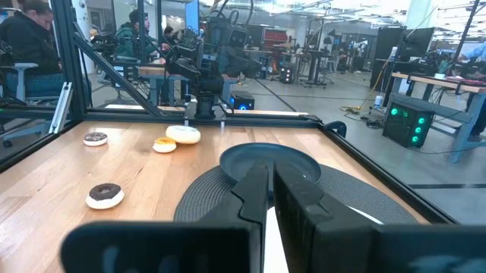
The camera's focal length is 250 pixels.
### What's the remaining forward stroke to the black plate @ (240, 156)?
Around 0.37 m forward.

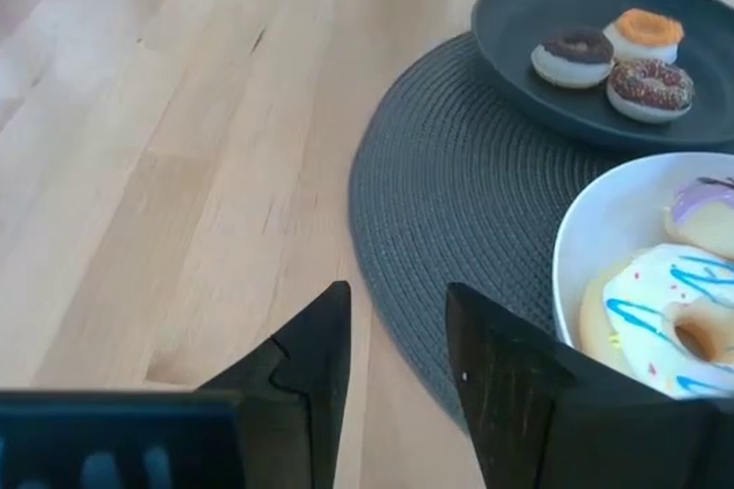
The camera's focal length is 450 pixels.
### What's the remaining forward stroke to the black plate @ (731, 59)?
Around 0.22 m forward.

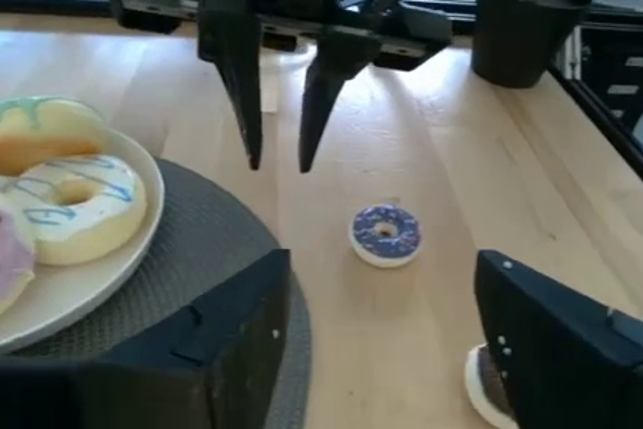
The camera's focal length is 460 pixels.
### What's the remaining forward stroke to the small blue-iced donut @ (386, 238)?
Around 0.18 m forward.

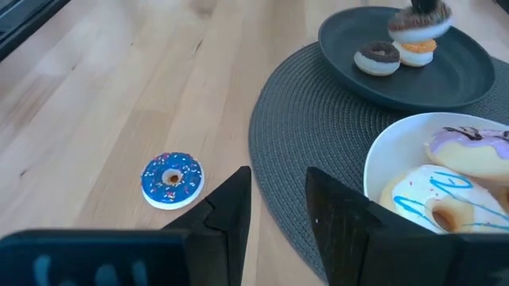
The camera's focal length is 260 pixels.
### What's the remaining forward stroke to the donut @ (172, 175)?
Around 0.09 m forward.

